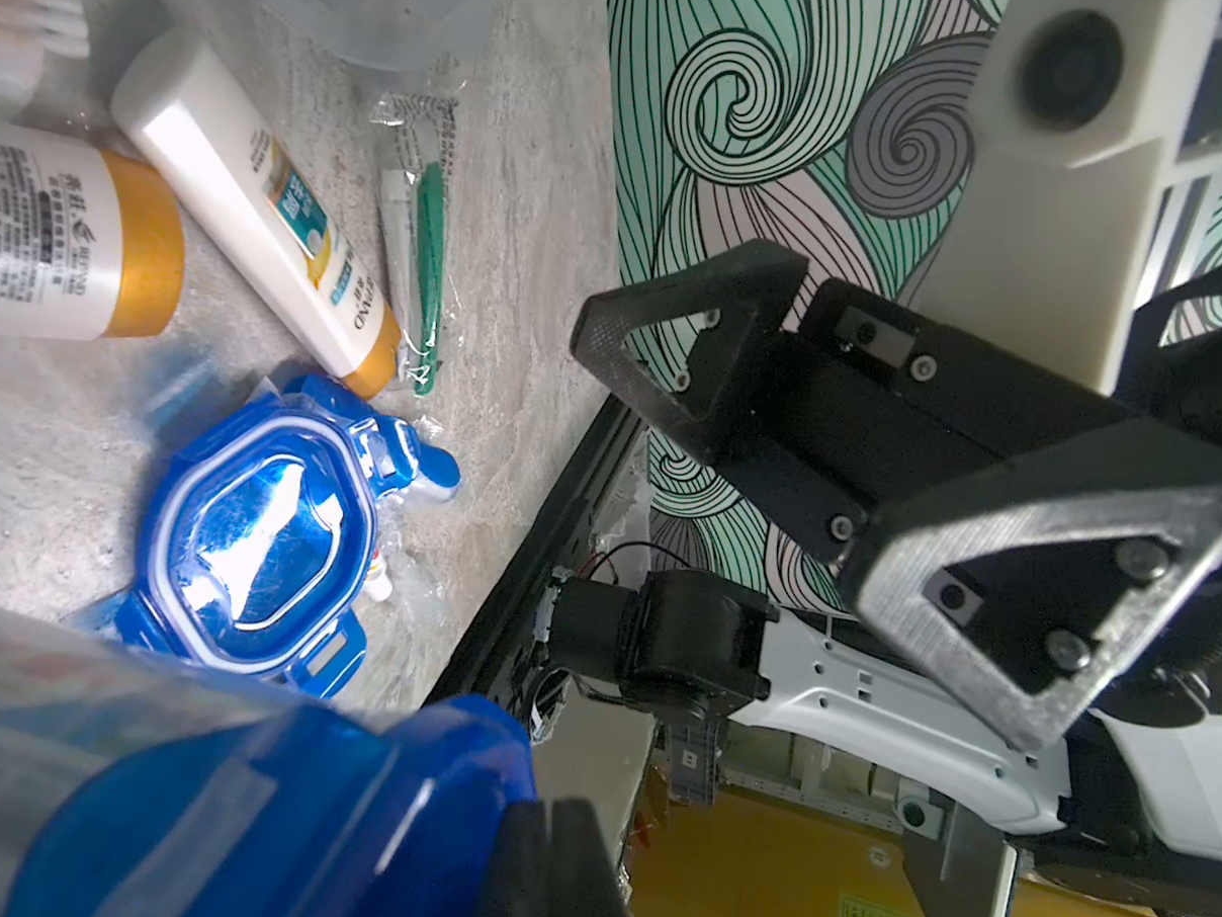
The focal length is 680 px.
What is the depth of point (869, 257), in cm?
59.9
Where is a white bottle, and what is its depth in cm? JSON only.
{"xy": [185, 109], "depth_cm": 17.2}
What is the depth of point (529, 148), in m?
0.40
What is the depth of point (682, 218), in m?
0.64
